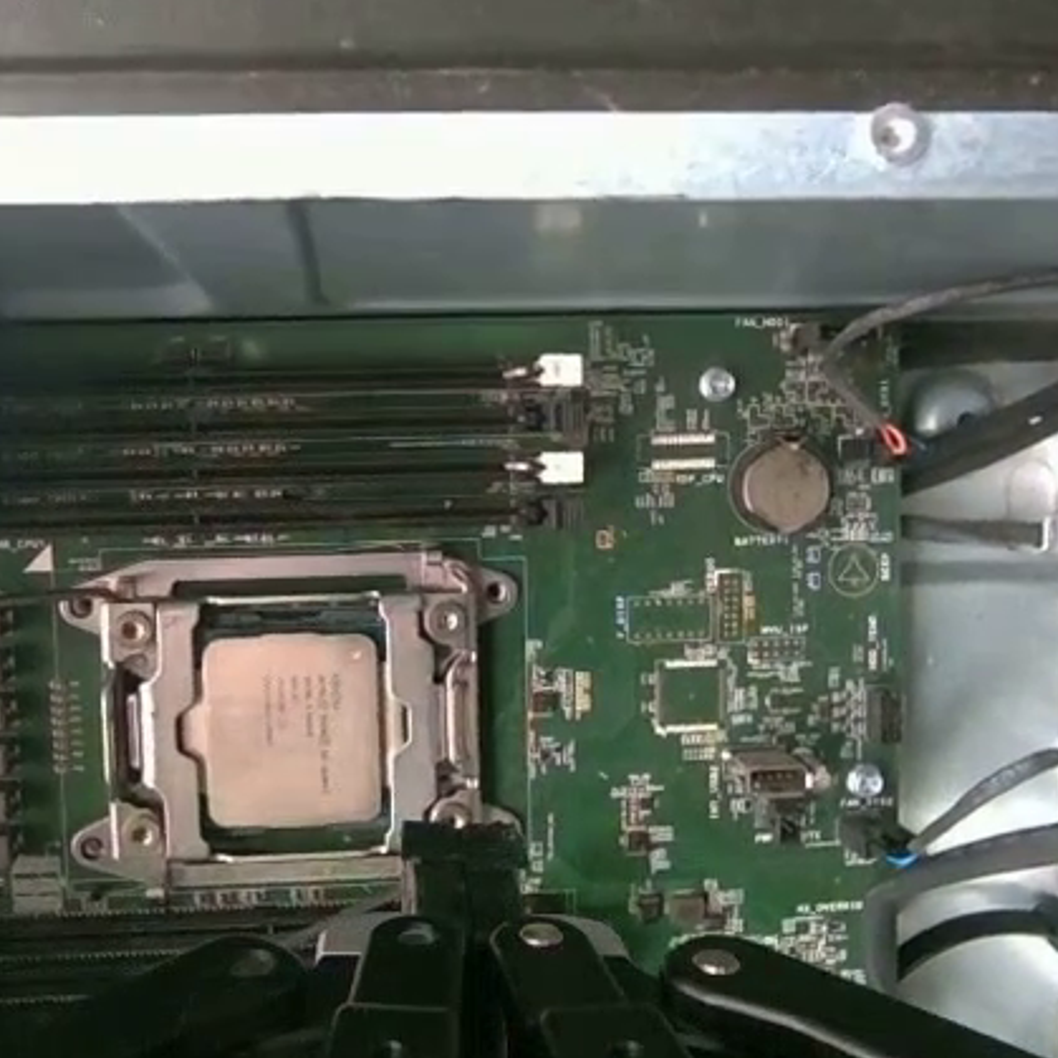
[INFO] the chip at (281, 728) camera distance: 22.4 cm
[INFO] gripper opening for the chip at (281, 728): 4.4 cm
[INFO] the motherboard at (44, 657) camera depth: 22.9 cm
